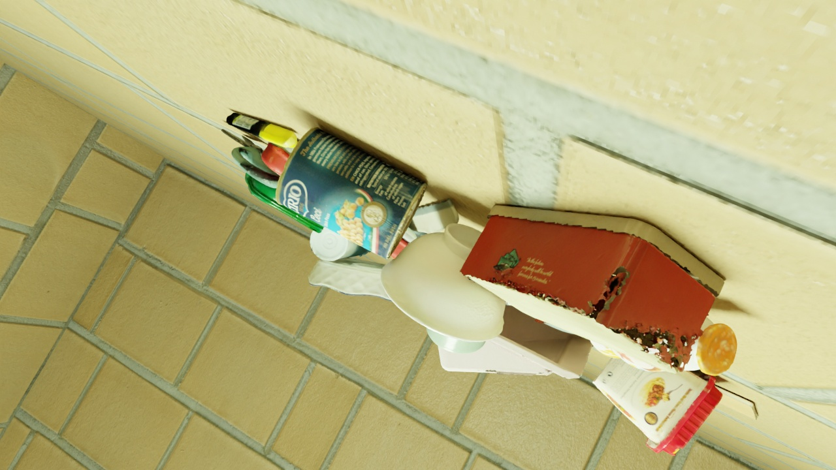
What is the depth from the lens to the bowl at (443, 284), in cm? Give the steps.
Opposite edges: (391, 301), (504, 302)
Real size across the line of sight ≈ 9.7 cm
Size in pixels = √((504 - 391)² + (302 - 301)²) = 113 px
Focal length ≈ 600 px
Distance = focal length × real size / size in pixels = 600 × 9.7 / 113 = 51.5 cm
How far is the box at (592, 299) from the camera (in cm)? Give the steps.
Opposite edges: (467, 258), (707, 371)
Real size across the line of sight ≈ 18.2 cm
Size in pixels = √((707 - 467)² + (371 - 258)²) = 265 px
Distance = focal length × real size / size in pixels = 600 × 18.2 / 265 = 41.2 cm
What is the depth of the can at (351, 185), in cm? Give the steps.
Opposite edges: (286, 159), (409, 223)
Real size across the line of sight ≈ 12.1 cm
Size in pixels = √((409 - 286)² + (223 - 159)²) = 139 px
Distance = focal length × real size / size in pixels = 600 × 12.1 / 139 = 52.2 cm
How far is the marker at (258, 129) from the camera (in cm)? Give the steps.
Opposite edges: (226, 119), (297, 142)
Real size across the line of sight ≈ 7.9 cm
Size in pixels = √((297 - 226)² + (142 - 119)²) = 75 px
Distance = focal length × real size / size in pixels = 600 × 7.9 / 75 = 63.2 cm
